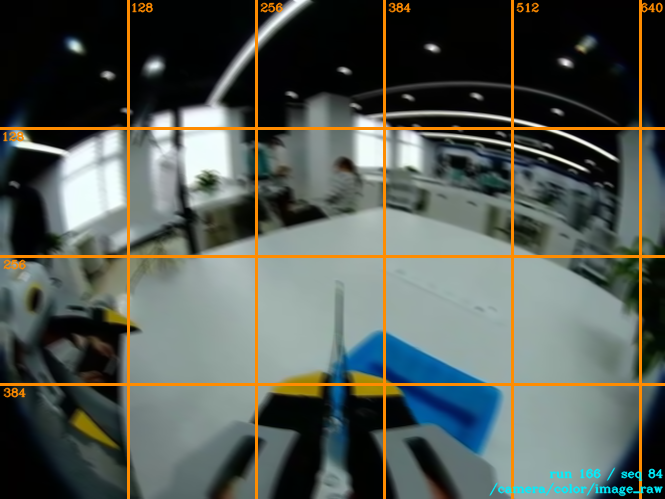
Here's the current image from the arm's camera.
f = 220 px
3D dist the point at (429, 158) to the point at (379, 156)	1.58 m
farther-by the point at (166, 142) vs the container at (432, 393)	2.38 m
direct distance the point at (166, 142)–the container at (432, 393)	4.59 m
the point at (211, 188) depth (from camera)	2.53 m
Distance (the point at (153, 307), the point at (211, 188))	2.79 m
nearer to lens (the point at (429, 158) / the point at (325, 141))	the point at (325, 141)
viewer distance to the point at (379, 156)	5.32 m
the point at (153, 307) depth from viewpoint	0.35 m
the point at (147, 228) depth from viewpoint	0.52 m
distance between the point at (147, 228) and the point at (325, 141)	3.80 m
